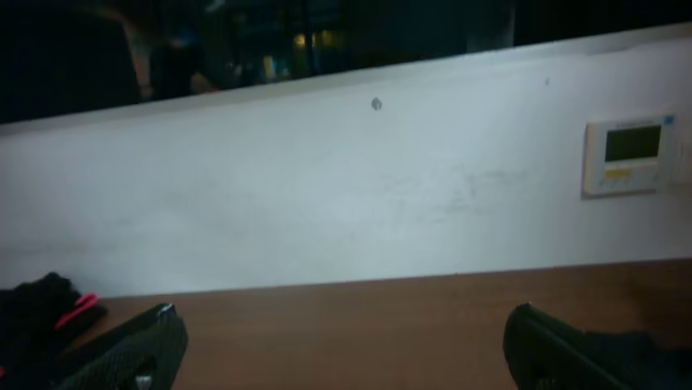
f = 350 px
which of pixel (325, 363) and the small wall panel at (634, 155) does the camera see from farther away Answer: the small wall panel at (634, 155)
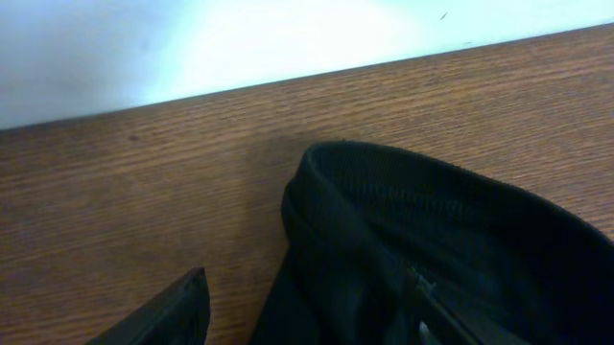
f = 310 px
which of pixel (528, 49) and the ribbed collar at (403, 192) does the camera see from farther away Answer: pixel (528, 49)
